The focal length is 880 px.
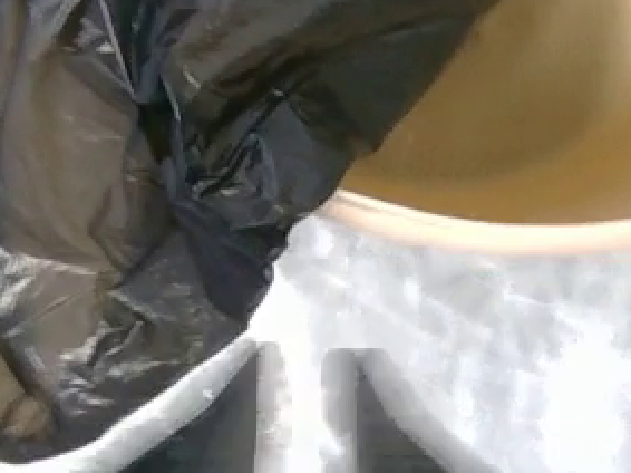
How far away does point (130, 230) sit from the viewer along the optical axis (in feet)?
0.53

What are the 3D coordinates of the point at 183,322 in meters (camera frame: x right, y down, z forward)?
(-0.026, 0.017, 0.173)

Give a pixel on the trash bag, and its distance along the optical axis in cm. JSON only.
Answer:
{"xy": [168, 16], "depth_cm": 14.0}

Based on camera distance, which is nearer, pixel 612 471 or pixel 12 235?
pixel 12 235

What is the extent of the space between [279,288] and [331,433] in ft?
0.23

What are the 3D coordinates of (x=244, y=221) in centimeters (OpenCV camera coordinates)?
(-1.2, -0.2, 14.6)

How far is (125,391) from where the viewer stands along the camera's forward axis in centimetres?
17.9

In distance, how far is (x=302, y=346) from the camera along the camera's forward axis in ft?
1.31

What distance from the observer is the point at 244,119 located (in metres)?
0.14

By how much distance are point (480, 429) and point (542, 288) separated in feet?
0.23

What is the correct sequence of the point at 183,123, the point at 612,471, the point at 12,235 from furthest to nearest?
1. the point at 612,471
2. the point at 12,235
3. the point at 183,123

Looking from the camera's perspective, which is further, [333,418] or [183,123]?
[333,418]

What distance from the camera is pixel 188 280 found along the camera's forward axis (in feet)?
0.55

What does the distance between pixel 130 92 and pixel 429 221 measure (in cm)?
5.6

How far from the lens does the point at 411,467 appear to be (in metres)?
0.09

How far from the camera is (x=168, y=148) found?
14.5 centimetres

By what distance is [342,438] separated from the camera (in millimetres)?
396

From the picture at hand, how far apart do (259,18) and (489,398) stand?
28.8cm
